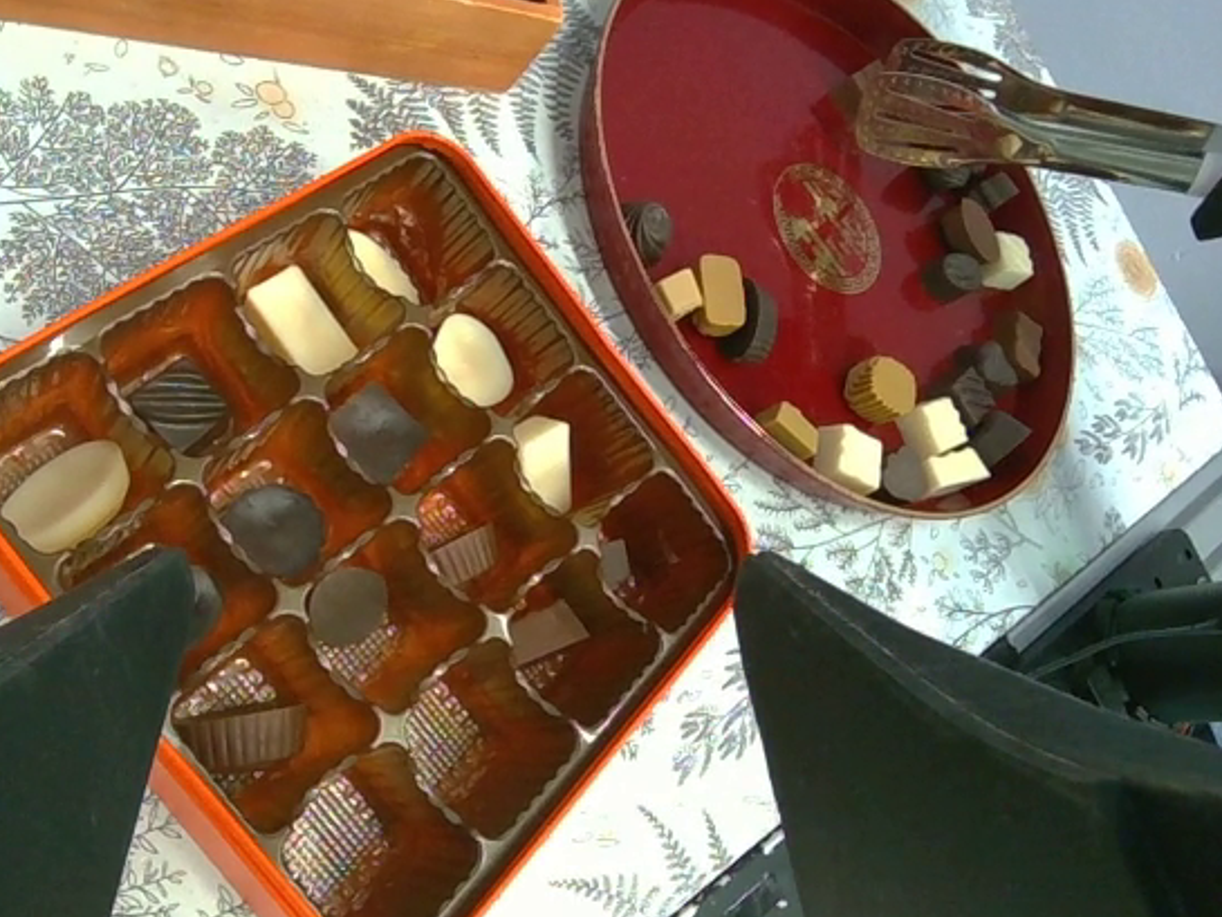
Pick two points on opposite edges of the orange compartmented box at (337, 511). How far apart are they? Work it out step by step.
True size ≈ 18.2 cm
Endpoints: (148, 272), (570, 804)
Size in the image = sqrt((570 - 148)^2 + (804 - 272)^2) = 679 px
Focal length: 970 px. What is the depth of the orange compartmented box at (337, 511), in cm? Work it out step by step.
Depth = focal length * true size / size in the image = 970 * 18.2 / 679 = 26.0 cm
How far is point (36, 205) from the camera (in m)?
0.30
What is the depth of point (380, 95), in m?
0.37
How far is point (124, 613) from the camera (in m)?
0.12
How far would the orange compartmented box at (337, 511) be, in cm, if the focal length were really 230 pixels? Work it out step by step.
Depth = focal length * true size / size in the image = 230 * 18.2 / 679 = 6.2 cm
